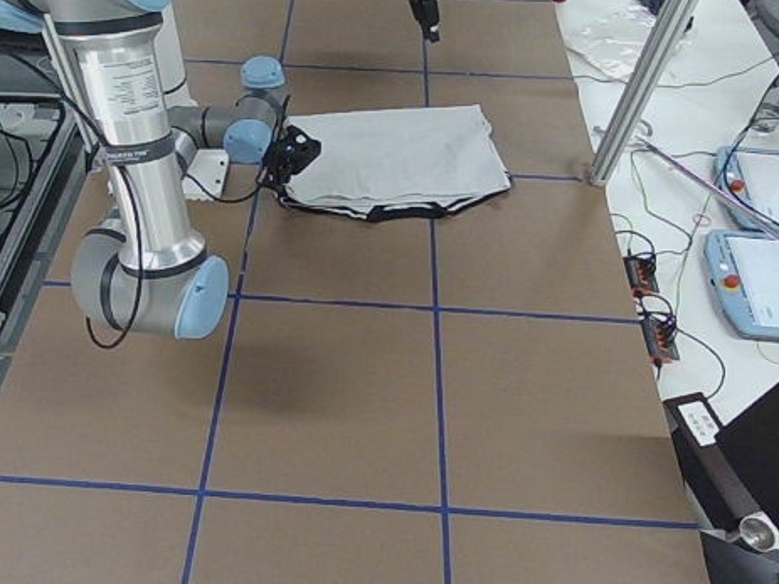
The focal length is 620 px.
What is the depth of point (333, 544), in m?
0.978
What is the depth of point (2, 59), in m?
3.235
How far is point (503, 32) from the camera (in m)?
1.816
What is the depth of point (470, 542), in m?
0.979
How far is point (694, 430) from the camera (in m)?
1.126
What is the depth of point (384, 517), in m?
1.000
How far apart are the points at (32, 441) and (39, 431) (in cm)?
2.1
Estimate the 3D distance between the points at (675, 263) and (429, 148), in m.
0.630
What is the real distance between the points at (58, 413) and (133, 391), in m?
0.134
